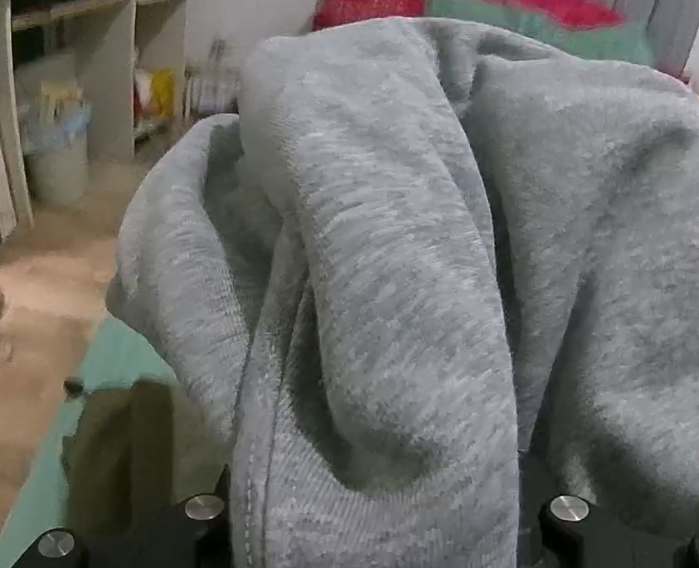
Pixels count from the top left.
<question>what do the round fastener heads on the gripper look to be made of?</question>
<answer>Shiny metal, probably steel</answer>
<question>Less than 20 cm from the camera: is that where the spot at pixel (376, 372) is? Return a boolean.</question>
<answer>True</answer>
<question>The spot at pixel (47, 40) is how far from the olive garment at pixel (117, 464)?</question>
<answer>About 168.6 cm, straight-line.</answer>
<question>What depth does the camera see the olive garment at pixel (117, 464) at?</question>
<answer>Its depth is about 28.2 cm.</answer>
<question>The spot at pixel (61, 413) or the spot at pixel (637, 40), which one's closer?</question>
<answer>Should be the spot at pixel (61, 413).</answer>
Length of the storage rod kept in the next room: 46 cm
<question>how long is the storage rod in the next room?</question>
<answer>The storage rod is 46 cm long.</answer>
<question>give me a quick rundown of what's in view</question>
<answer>A large bunched-up piece of fabric fills most of the view, with black gripper parts with round metal fasteners along the bottom edge. Behind it is a room with shelving and a bin at the upper left. A green surface shows at the lower left with something dark olive on it.</answer>
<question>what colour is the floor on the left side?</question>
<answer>The floor is a light brown or tan colour.</answer>
